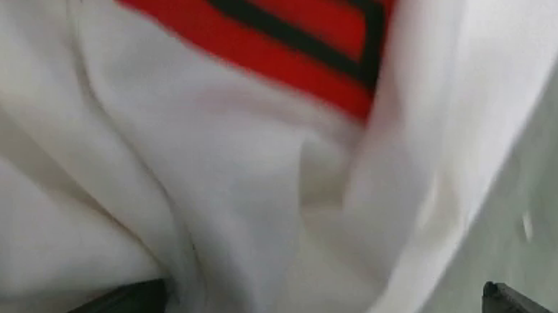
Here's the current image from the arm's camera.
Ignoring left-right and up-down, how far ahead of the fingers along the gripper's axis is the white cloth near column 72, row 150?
Around 0.7 in.
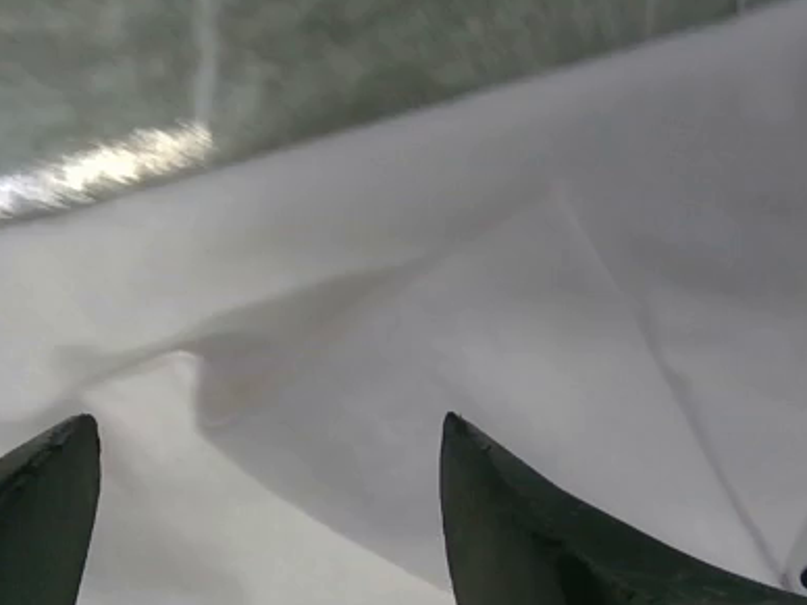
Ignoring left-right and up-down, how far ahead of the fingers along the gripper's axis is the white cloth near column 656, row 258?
Around 2.0 in.
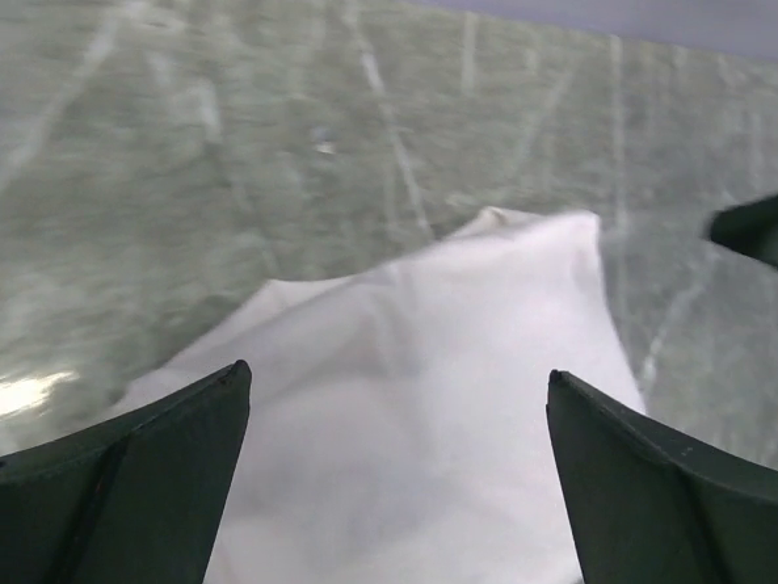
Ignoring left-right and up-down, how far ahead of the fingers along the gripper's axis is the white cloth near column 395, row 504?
Around 0.8 in.
